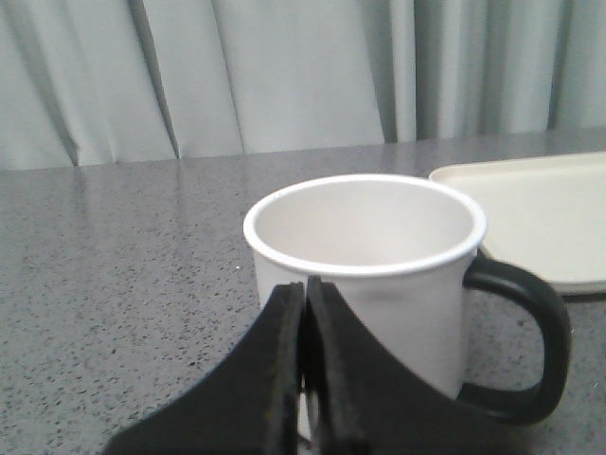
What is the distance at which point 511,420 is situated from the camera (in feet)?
0.560

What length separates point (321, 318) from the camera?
98 millimetres

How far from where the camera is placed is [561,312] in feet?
0.483

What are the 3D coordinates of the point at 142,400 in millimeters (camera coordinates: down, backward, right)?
(90, -218, -75)

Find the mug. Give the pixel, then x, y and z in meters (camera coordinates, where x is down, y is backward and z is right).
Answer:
(365, 275), at (0.021, -0.144, 0.019)

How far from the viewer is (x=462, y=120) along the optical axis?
2.070 ft

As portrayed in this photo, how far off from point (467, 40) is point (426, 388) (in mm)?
600

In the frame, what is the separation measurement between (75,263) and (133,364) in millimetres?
149

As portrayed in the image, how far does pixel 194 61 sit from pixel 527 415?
521mm

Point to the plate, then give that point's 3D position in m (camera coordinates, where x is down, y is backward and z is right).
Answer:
[530, 213], at (0.006, -0.374, 0.181)

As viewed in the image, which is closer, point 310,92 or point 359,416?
point 359,416

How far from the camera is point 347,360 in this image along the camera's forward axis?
7.9 centimetres

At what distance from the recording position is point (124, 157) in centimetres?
62.0

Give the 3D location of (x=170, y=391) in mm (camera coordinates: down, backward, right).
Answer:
(88, -222, -63)

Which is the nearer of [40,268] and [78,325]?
[78,325]

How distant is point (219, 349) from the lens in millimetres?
248

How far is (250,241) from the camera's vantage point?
0.556 ft

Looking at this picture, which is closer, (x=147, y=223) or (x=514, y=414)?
(x=514, y=414)

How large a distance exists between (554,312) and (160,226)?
13.25 inches

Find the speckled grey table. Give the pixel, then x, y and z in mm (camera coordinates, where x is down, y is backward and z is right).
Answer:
(115,266), at (45, -347, -140)
